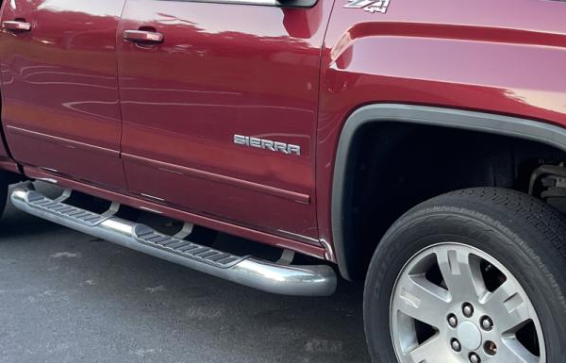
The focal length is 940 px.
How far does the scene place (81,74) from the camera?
4.30m

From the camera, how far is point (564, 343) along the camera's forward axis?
2.50m

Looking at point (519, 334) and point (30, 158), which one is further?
point (30, 158)

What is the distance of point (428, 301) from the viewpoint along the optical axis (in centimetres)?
291

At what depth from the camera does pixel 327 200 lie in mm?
3212

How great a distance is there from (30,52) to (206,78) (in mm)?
1378

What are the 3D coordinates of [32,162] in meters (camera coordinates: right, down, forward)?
(-1.23, -0.10, 4.89)

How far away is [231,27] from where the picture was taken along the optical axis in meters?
3.50

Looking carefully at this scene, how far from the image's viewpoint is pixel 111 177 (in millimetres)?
4343

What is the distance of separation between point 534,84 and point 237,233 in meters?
1.57

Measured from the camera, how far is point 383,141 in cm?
311

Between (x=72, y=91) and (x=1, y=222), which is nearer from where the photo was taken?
(x=72, y=91)

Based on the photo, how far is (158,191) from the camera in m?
4.07

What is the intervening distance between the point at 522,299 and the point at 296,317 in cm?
173

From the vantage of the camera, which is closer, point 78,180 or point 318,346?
point 318,346

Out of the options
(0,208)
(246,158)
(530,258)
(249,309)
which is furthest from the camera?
(0,208)

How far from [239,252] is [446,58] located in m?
2.20

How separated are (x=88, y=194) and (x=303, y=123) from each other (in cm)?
179

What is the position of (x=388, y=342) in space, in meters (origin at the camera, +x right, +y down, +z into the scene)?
(0.34, 0.52, 3.03)

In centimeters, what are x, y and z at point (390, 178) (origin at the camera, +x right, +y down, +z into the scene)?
(37, -1, 327)

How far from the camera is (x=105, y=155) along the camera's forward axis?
169 inches

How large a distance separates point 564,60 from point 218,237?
2.30 metres

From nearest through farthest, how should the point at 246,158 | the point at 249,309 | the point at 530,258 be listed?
the point at 530,258, the point at 246,158, the point at 249,309
